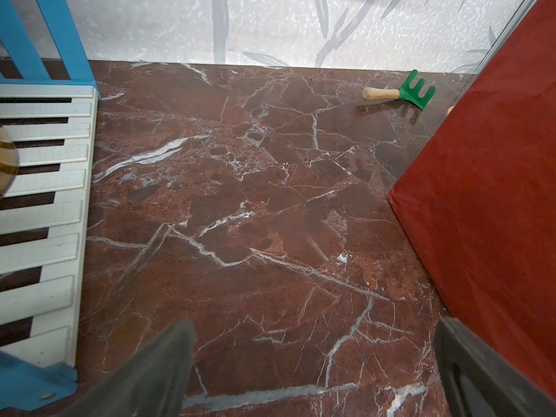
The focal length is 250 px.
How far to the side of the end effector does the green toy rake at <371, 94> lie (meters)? right by 0.104 meters
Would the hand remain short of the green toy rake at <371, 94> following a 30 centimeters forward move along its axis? yes
